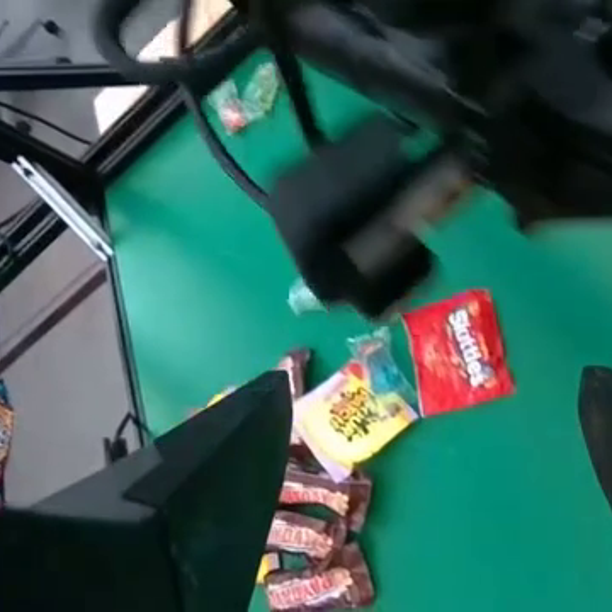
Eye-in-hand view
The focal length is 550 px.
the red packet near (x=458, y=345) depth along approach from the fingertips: 28.3 cm
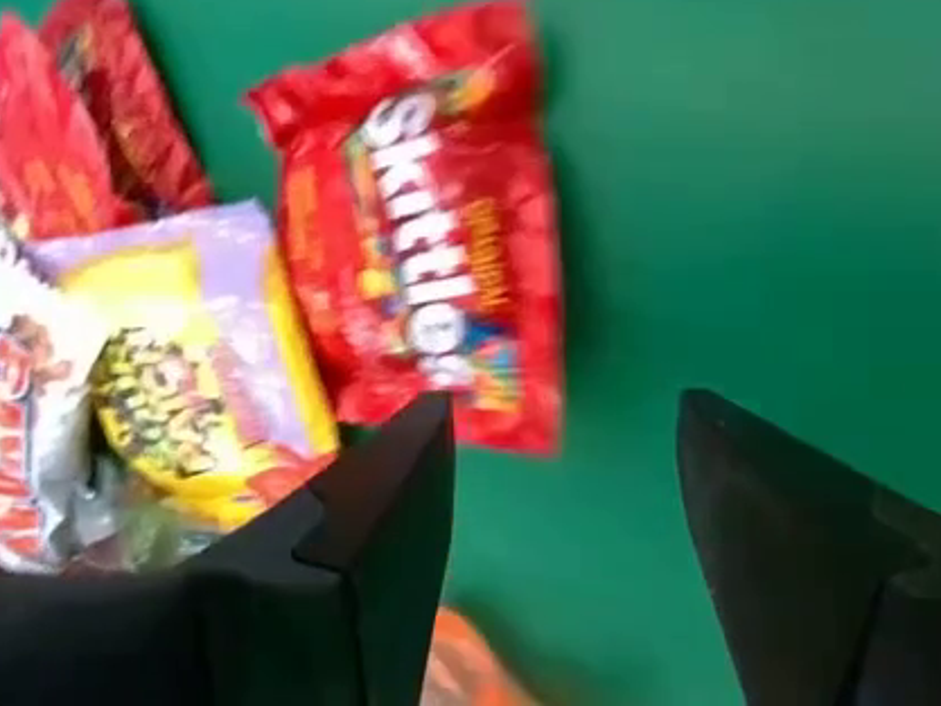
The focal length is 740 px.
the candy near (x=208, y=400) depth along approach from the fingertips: 5.6 cm
